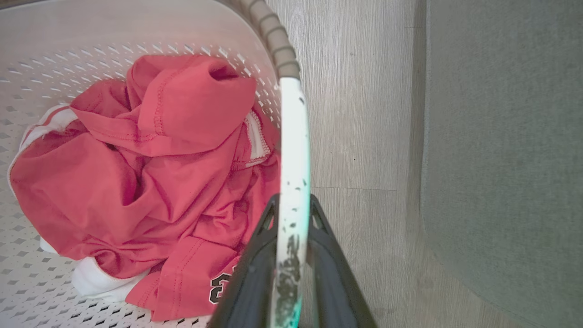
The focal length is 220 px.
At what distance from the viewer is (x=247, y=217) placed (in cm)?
20.2

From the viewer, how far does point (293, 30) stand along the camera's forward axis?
0.46m

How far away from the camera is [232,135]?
6.97 inches

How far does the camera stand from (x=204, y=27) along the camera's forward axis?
0.14m

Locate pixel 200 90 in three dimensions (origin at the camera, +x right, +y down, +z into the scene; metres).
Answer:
(-0.057, -0.046, 0.141)

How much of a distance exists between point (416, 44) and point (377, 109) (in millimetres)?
146

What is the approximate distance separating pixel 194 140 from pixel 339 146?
0.34 meters

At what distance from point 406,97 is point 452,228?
0.28 meters

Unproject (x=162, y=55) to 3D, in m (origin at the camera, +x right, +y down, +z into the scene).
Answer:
(-0.095, -0.080, 0.165)

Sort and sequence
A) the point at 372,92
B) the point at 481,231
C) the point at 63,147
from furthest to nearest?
the point at 372,92
the point at 481,231
the point at 63,147

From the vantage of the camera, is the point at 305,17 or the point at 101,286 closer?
the point at 101,286

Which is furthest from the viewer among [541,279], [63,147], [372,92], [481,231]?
[372,92]

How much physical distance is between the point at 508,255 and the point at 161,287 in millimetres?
277

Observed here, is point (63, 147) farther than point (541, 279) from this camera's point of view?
Yes

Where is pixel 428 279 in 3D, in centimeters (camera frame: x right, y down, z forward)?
(26.4, 22.5, 42.3)

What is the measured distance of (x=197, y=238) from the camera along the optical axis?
0.603 feet

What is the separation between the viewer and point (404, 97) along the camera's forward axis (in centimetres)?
43.7

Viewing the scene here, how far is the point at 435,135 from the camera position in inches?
10.48

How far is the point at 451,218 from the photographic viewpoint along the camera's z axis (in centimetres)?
24.2

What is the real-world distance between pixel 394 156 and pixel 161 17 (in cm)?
41.9

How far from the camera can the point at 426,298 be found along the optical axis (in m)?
0.42

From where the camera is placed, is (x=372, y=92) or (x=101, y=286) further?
(x=372, y=92)

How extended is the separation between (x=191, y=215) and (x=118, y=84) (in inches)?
5.22
